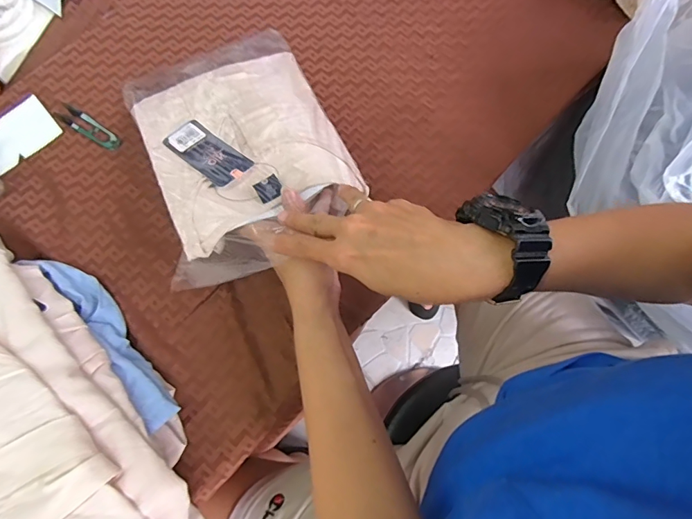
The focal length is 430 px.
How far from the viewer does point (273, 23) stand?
1.961 feet

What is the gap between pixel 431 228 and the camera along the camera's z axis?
29.7 cm

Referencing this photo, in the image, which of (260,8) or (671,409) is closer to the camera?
(671,409)

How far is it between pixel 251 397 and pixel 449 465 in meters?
0.20

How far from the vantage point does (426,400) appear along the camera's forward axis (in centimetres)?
60.6

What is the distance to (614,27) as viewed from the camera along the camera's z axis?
0.57 meters

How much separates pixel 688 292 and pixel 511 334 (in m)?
0.25

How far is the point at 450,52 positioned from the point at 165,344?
1.667 ft

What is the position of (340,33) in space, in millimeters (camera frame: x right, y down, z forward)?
(-8, -310, 592)

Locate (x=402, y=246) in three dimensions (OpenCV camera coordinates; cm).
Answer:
(3.9, -0.9, 29.6)

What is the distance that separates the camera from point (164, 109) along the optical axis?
20.28 inches

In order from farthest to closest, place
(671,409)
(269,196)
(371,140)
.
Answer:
1. (371,140)
2. (269,196)
3. (671,409)

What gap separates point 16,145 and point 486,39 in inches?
24.51

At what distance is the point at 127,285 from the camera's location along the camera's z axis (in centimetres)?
48.5

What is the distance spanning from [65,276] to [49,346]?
0.10 m

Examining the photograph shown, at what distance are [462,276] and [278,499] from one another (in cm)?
39.5

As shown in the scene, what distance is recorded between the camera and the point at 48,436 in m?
0.35

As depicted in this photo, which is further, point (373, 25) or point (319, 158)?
point (373, 25)

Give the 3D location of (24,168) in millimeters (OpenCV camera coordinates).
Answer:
(-398, -112, 534)

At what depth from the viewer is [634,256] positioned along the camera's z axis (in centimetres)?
29.9

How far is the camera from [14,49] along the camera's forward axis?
600 mm

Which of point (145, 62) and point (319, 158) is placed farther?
point (145, 62)

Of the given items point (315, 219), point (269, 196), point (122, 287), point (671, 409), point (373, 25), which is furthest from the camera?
point (373, 25)
